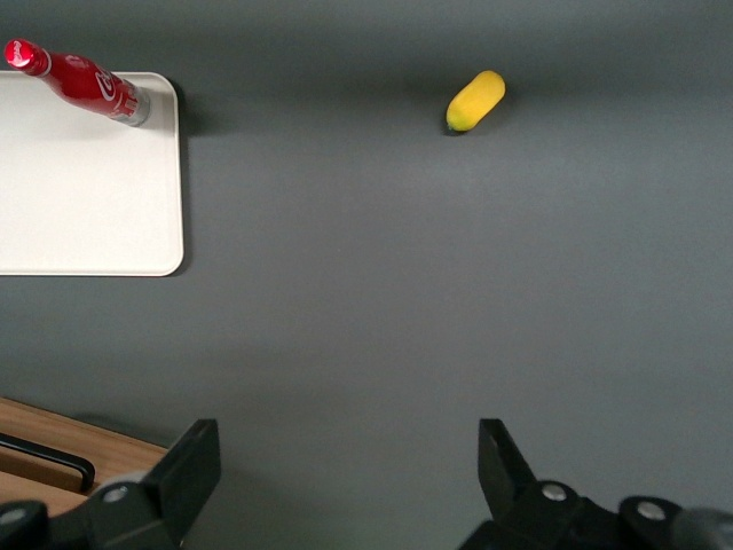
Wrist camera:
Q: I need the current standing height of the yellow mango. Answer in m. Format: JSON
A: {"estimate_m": 0.049}
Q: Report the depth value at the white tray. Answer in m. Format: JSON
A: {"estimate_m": 0.593}
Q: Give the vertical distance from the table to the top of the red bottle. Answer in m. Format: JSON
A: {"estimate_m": 0.187}
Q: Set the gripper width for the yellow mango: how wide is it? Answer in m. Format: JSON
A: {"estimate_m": 0.042}
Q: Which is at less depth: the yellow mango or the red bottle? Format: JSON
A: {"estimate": "red bottle"}
